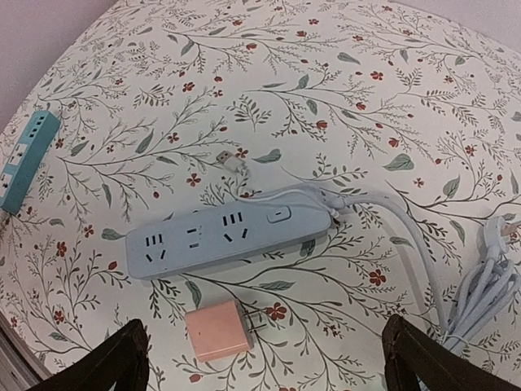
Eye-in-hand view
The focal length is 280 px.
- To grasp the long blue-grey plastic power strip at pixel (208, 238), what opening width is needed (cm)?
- 4.4 centimetres
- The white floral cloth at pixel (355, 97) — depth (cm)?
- 28.9 centimetres
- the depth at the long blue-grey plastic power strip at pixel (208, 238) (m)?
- 0.214 metres
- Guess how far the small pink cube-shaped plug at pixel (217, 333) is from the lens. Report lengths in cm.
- 18.4 centimetres
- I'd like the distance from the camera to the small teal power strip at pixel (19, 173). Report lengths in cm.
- 28.1 centimetres
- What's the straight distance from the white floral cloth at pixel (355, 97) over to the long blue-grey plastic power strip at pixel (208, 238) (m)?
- 0.219 metres
